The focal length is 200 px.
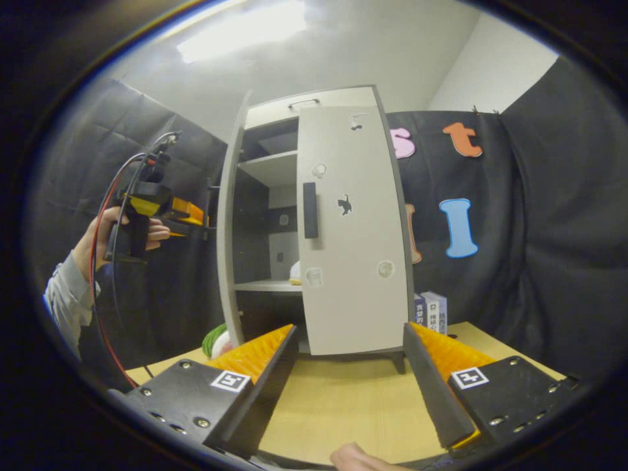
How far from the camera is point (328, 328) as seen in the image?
0.389 m

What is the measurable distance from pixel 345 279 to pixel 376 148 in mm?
362

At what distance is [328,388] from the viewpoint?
33.5 centimetres

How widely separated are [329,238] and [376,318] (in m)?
0.220

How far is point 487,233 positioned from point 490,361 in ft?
3.023

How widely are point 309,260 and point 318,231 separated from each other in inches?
2.82

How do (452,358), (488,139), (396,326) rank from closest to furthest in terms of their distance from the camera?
(452,358) → (396,326) → (488,139)

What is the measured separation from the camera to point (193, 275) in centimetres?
101.8

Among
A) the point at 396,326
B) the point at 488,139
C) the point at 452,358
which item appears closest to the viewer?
the point at 452,358

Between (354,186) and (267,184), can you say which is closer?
(354,186)

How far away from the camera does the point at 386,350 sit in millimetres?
352

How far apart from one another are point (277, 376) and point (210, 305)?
1193 mm

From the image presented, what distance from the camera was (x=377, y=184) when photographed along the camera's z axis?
412 millimetres

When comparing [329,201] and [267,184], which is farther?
[267,184]

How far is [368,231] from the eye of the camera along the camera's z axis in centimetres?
40.5

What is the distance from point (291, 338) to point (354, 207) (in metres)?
0.350

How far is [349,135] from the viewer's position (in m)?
0.452

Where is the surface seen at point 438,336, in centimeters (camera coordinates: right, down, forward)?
(7.9, 7.5, 9.4)

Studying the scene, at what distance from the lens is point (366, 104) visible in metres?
0.457

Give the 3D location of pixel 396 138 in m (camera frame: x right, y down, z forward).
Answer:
(0.407, -0.607, 0.863)

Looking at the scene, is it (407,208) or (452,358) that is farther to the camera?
(407,208)

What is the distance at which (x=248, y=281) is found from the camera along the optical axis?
2.017 ft

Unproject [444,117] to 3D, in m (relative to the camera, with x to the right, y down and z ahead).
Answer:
(0.691, -0.824, 0.725)
